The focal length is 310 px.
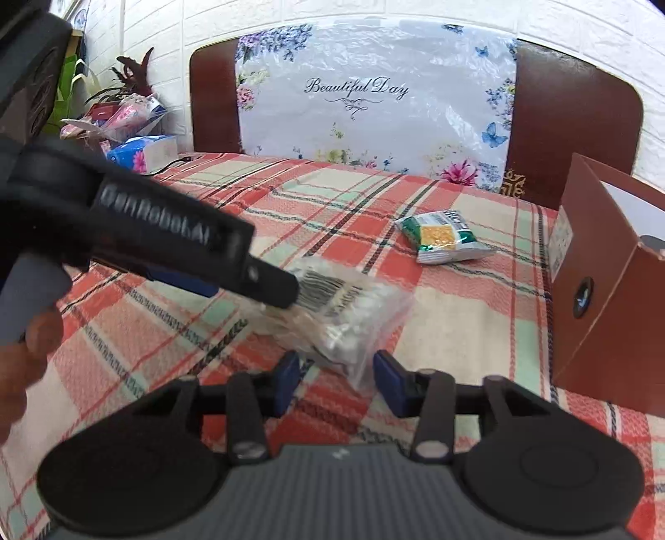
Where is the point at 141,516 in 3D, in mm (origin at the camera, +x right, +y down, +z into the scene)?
(-32, 37, 32)

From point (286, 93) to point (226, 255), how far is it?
47.4 centimetres

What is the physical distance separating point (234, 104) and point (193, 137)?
6.45 inches

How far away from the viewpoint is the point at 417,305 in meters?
0.202

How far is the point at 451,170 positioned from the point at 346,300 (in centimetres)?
35.2

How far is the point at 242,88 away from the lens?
46.5cm

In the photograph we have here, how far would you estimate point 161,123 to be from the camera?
0.589m

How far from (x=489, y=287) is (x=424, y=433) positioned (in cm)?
18.5

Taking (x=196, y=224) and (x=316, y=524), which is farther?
(x=196, y=224)

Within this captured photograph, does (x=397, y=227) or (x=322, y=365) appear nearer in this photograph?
(x=322, y=365)

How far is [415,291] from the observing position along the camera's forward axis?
213 millimetres

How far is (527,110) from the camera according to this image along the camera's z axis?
30.8 cm

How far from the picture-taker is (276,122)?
1.586 feet

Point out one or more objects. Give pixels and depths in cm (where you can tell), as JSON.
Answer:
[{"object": "dark brown wooden headboard", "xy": [574, 112], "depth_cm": 27.4}, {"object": "white brick-pattern wall", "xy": [174, 29]}, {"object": "plastic-wrapped floral pillow", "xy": [374, 95], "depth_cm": 39.0}, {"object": "cotton-swab bag", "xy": [353, 307], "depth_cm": 14.2}]

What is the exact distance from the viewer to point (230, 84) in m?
0.473

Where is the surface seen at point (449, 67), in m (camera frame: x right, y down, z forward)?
(0.149, -0.298, 0.324)

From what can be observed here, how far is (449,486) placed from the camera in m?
0.045

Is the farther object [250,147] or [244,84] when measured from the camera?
[250,147]
